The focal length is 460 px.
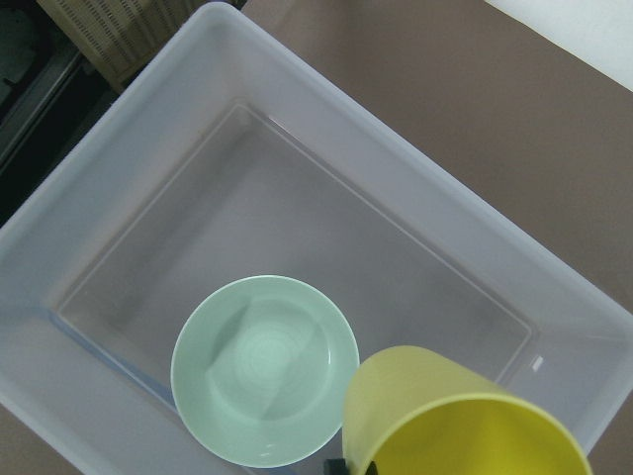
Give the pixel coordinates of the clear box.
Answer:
[298, 89]

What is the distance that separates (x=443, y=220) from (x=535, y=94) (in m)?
0.150

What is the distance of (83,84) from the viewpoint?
1.145 m

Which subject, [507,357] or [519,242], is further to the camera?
[507,357]

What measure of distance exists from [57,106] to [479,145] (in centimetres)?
109.5

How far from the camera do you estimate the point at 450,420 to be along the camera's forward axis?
0.216 metres

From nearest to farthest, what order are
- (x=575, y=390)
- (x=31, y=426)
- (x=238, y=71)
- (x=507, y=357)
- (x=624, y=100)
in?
(x=31, y=426) < (x=575, y=390) < (x=238, y=71) < (x=507, y=357) < (x=624, y=100)

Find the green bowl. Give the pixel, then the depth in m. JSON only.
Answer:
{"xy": [265, 369], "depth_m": 0.339}

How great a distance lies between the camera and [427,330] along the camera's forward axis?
34.8 centimetres

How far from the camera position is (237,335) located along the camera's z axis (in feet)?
1.115

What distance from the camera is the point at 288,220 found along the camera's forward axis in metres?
0.353

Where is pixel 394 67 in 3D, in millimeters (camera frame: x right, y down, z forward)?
(62, -139, 371)

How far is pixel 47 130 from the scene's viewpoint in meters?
1.126

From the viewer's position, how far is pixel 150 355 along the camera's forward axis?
33.8 centimetres

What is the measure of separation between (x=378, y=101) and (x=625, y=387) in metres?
0.254

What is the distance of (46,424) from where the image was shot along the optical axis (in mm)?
240

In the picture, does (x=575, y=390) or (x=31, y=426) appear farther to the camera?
(x=575, y=390)

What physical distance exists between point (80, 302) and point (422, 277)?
25.6cm

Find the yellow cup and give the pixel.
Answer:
(435,410)

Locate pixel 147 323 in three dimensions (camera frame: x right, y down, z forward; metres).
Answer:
(-0.125, 0.061, 0.340)
